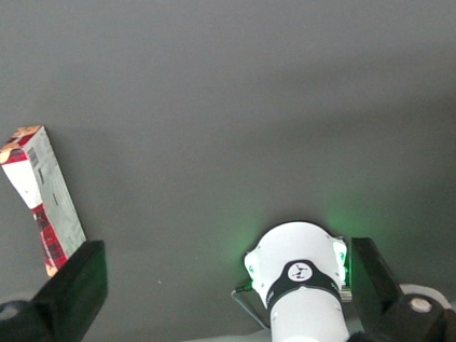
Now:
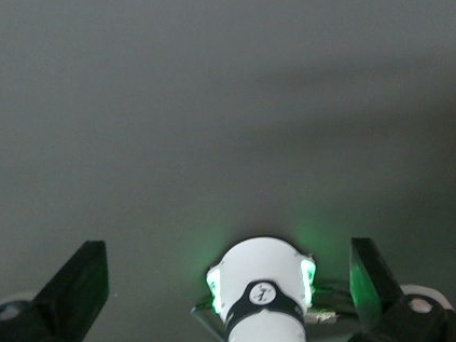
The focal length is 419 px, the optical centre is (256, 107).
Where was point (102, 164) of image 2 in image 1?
[144, 159]
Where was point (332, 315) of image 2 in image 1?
hidden
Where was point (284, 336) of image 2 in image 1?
[323, 309]
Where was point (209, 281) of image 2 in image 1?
[247, 265]
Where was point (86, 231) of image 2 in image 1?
[131, 222]
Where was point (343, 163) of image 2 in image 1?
[369, 147]
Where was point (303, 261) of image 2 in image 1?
[335, 243]
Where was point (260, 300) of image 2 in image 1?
[298, 278]
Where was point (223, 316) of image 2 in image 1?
[263, 295]
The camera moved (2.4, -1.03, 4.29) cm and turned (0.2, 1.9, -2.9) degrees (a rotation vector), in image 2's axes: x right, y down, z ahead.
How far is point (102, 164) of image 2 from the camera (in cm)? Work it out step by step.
Same point in image 1: (144, 159)
Lens distortion: small
With the camera's turn undone = (144, 159) rotated by (-0.2, -1.9, 2.9) degrees = (126, 155)
Disparity in x = 126 − 102 = 24 px
Pixels from centre = 126 − 256 = -130 px
Depth = (focal length × move right − pixels from centre × move ahead) ÷ disparity = (419 × 2.4 − (-130) × 4.29) ÷ 24 = (1005.6 − (-557.7)) ÷ 24 = 1563.3 ÷ 24 = 65.1 cm
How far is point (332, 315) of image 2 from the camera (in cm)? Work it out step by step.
Same point in image 1: hidden, so can't triangulate
Estimated depth ≈ 77.3 cm
